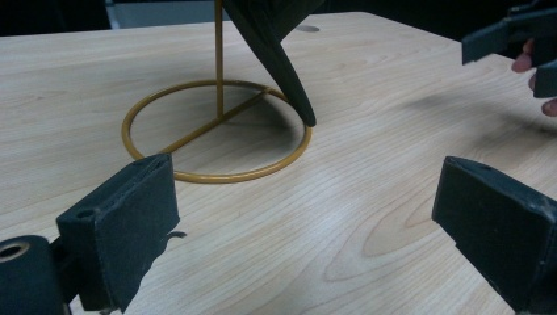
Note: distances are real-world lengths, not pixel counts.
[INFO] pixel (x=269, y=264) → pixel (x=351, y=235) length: 5.2 centimetres
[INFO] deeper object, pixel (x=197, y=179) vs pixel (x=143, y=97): pixel (x=143, y=97)
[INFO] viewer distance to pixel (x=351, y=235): 16.8 centimetres
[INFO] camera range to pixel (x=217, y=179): 19.1 centimetres
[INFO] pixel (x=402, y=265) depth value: 15.5 centimetres
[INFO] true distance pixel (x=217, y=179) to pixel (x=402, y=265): 12.3 centimetres
